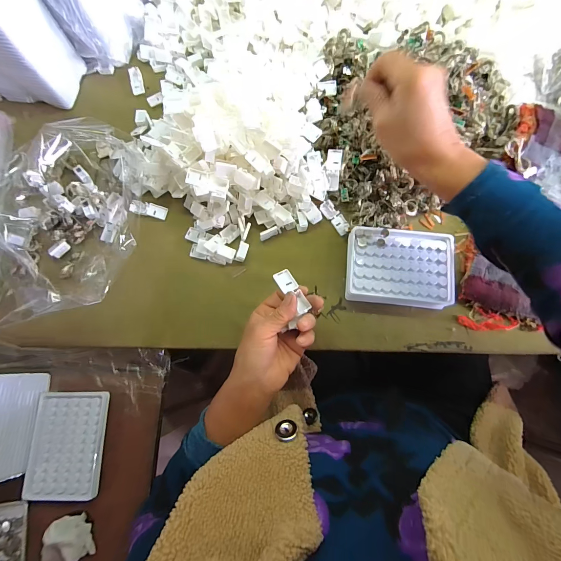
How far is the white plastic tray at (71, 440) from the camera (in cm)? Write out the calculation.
Opposite edges: (72, 392), (59, 501)
Actual size: about 14.8 cm
Size in pixels = sqrt((72 - 59)^2 + (501 - 392)^2) = 110 px
Focal length: about 300 px
Depth = focal length * actual size / size in pixels = 300 * 14.8 / 110 = 40.4 cm
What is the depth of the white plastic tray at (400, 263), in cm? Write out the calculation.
Opposite edges: (346, 268), (454, 268)
Actual size: about 14.4 cm
Size in pixels = 454 - 346 = 108 px
Depth = focal length * actual size / size in pixels = 300 * 14.4 / 108 = 40.0 cm
